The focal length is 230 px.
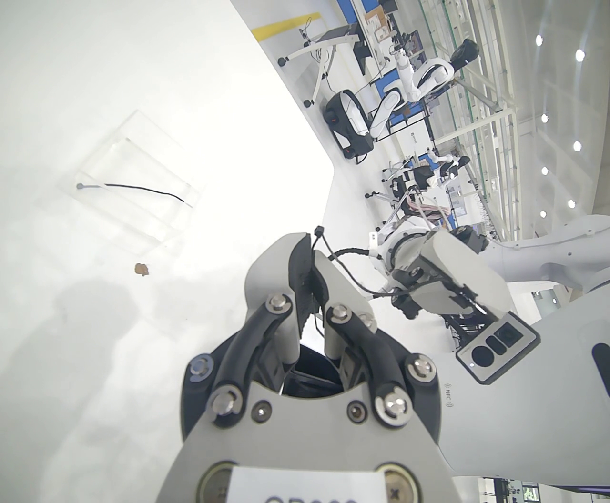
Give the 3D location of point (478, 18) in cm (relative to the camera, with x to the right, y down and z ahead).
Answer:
(316.8, -440.4, 376.4)

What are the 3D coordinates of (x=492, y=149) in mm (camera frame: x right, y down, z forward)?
(3865, -2178, 4642)

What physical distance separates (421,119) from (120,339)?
15.961 ft

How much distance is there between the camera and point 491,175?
484.8 centimetres

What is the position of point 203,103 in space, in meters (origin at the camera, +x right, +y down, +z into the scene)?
(-0.163, -0.226, 0.337)

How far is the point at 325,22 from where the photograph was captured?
3.290 m

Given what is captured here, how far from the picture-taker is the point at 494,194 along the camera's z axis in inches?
195.91

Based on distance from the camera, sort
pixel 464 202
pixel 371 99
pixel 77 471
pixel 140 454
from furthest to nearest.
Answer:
1. pixel 464 202
2. pixel 371 99
3. pixel 140 454
4. pixel 77 471

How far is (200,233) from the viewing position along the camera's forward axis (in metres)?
0.287

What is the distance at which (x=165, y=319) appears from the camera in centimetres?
23.1

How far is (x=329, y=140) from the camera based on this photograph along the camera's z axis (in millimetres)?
2448

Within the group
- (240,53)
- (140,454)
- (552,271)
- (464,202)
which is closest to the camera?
(140,454)

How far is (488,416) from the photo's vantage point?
0.336m

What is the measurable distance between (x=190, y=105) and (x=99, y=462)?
0.409m

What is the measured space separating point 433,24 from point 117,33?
6.259 m

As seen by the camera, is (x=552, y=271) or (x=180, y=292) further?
(x=552, y=271)

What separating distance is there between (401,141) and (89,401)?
16.433 ft

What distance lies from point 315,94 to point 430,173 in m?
2.212

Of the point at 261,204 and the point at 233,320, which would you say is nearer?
the point at 233,320

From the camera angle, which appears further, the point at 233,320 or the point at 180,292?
the point at 233,320

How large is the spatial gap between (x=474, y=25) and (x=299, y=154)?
20.271ft

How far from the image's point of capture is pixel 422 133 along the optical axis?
13.320 feet

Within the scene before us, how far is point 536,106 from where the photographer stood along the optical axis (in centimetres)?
403.9
